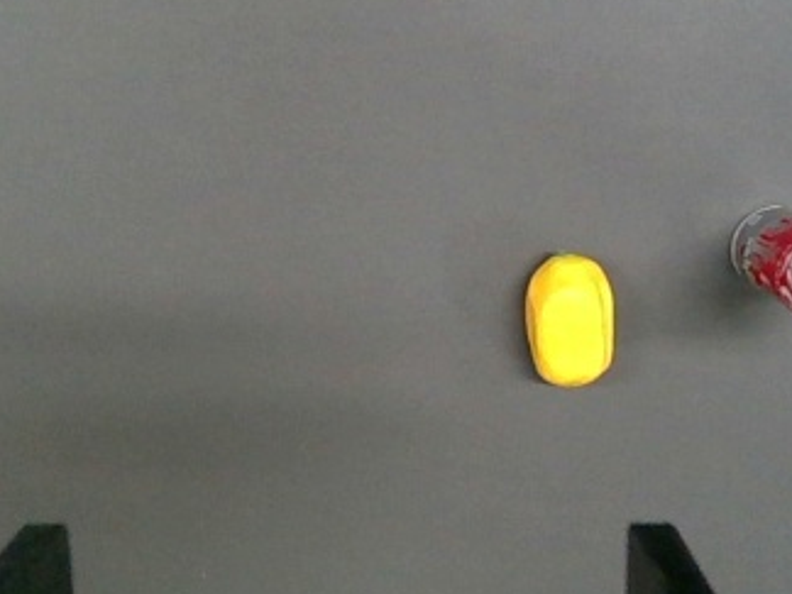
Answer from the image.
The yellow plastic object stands 0.042 meters high.
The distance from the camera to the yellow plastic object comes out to 0.537 meters.
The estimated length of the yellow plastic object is 0.075 meters.
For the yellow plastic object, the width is 0.048 meters.
